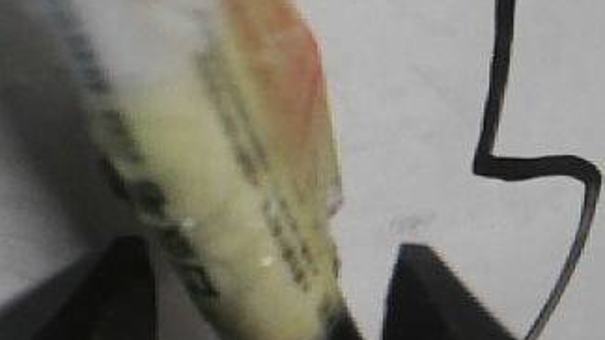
Q1. how far is the marker near (213, 197) away from the gripper tips
(Unit: centimetres) No need to be exact. Return JSON.
A1. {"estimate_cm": 3}

